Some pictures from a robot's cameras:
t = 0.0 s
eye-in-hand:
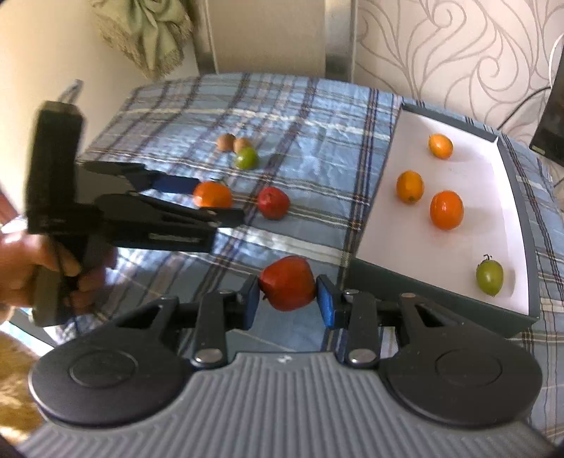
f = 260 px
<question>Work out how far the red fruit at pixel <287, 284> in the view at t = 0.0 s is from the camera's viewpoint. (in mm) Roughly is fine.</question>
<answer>124 mm.</answer>
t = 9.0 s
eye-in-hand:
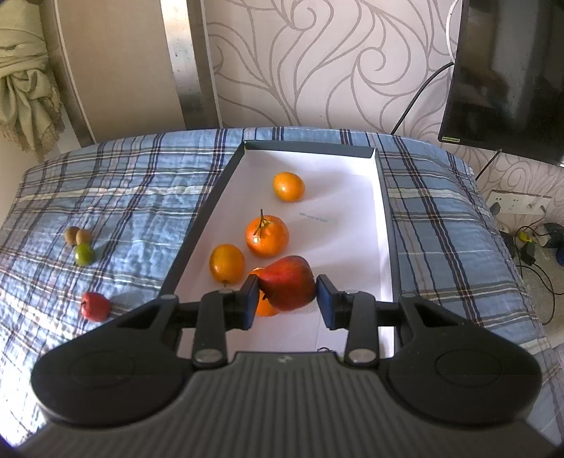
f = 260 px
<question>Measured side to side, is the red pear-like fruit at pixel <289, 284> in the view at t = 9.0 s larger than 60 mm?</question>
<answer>No.</answer>
